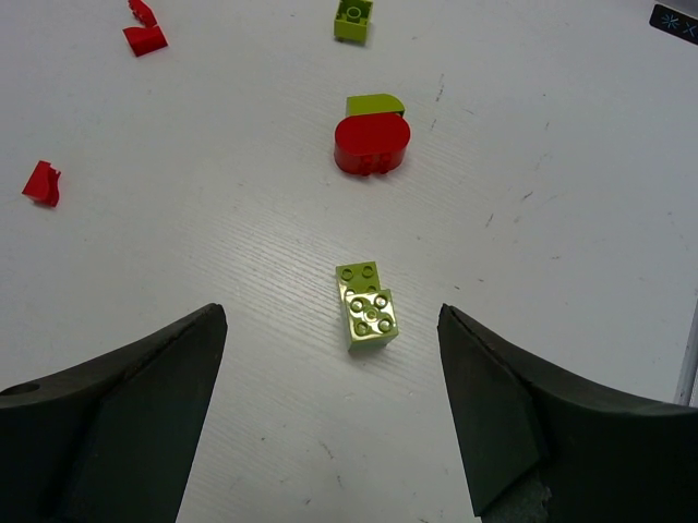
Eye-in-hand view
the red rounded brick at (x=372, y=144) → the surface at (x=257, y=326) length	17.3 cm.
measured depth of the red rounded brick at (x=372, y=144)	35.1 cm.
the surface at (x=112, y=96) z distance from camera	38.6 cm.
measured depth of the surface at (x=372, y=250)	35.7 cm.
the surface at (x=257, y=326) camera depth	33.3 cm.
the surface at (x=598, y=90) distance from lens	41.8 cm.
